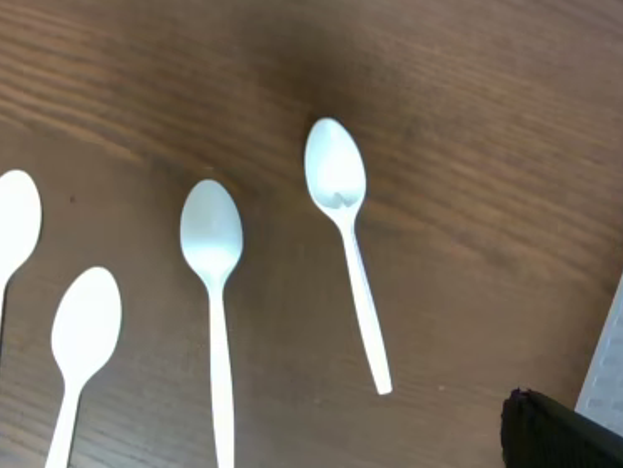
Depth reading at point (x=91, y=67) (centimeters)? Answer in a sentence.
Looking through the camera, point (x=91, y=67) is about 33.1 cm away.
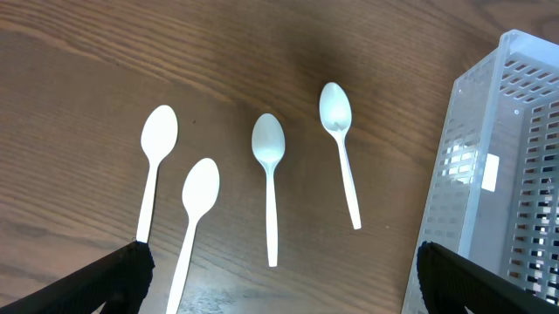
Depth reading at point (x=383, y=209) (centimeters)? Answer in a sentence.
Looking through the camera, point (x=383, y=209) is about 32.5 cm away.
